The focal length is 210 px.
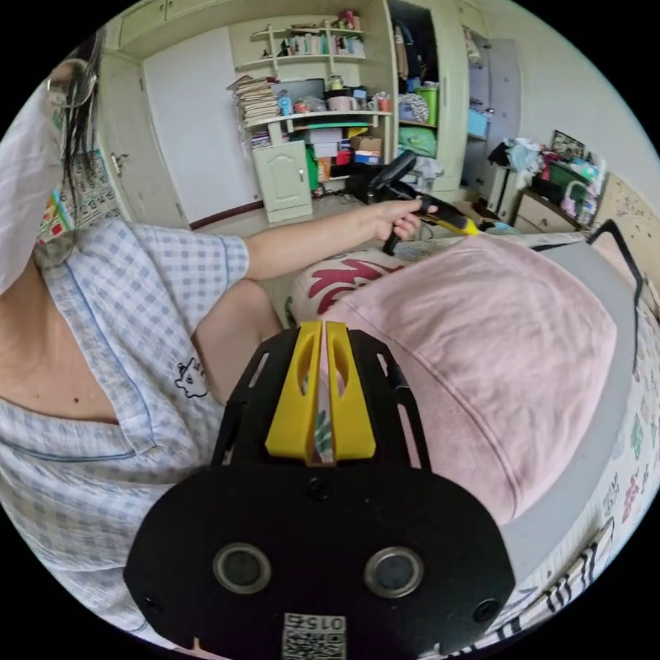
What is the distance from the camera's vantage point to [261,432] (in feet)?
0.204

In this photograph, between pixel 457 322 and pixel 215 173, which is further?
pixel 215 173

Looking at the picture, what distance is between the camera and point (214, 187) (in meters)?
1.790

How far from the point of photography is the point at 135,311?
173mm

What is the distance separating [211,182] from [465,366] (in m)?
2.703

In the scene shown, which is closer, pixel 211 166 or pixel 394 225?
pixel 394 225

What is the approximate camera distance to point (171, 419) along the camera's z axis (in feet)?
0.616

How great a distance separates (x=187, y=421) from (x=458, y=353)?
1.074 ft

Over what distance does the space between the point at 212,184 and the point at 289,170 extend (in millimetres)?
1027

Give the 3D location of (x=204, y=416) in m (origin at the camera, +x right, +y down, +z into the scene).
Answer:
(-0.182, 0.128, 0.256)

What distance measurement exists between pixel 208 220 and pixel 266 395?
2.777 metres

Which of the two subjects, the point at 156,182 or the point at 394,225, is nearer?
the point at 394,225

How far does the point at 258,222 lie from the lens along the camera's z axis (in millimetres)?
1885

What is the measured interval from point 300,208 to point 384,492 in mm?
2147

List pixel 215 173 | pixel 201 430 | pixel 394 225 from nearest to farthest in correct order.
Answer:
pixel 201 430, pixel 394 225, pixel 215 173

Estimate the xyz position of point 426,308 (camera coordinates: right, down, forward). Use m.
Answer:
(0.104, -0.022, 0.210)

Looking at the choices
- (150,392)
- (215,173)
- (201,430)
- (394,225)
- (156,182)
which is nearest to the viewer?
(150,392)

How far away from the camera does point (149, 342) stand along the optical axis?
18.9 centimetres

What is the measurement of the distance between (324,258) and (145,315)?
286 mm

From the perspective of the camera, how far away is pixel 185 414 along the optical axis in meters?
0.224

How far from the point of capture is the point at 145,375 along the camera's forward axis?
173 millimetres

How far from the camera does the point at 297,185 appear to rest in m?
1.611

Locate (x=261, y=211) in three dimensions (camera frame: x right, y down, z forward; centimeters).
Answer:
(-77.3, -133.4, 205.5)
